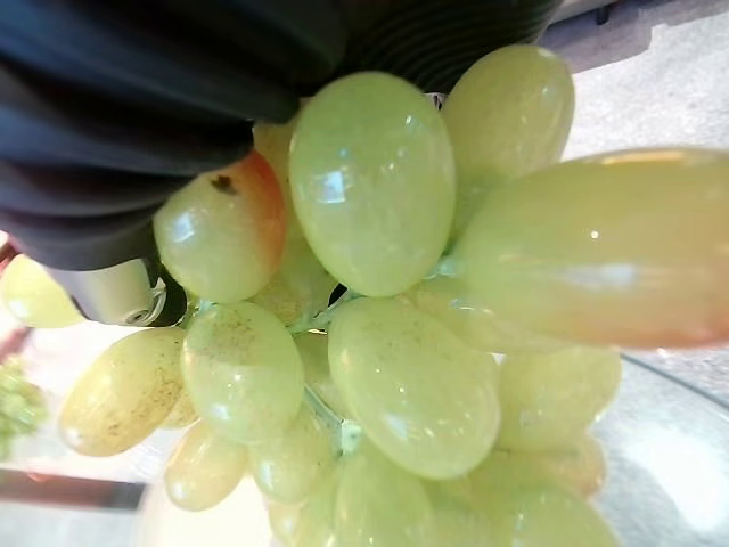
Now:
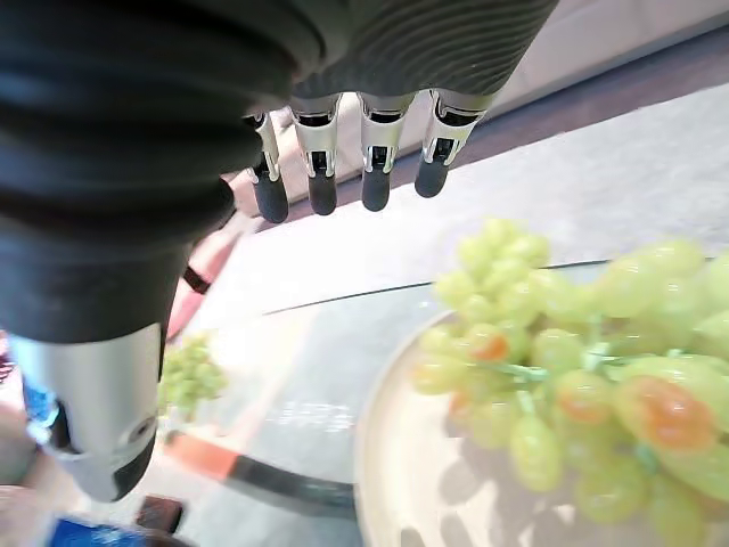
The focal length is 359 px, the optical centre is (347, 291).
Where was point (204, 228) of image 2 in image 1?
on the gripper
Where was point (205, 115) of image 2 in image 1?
on the gripper
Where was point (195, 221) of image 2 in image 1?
on the gripper
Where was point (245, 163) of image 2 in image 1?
on the gripper
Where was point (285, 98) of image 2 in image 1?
on the gripper
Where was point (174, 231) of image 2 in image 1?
on the gripper
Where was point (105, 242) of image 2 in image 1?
on the gripper
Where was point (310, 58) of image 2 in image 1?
on the gripper
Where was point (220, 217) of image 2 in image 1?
on the gripper
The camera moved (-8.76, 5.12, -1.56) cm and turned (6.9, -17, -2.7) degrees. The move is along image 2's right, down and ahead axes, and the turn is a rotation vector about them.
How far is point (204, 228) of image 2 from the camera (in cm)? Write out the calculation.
In image 1: it moves with the camera, so can't triangulate
Depth ≈ 7.2 cm
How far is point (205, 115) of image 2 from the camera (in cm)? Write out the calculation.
In image 1: it moves with the camera, so can't triangulate
Depth ≈ 6.1 cm
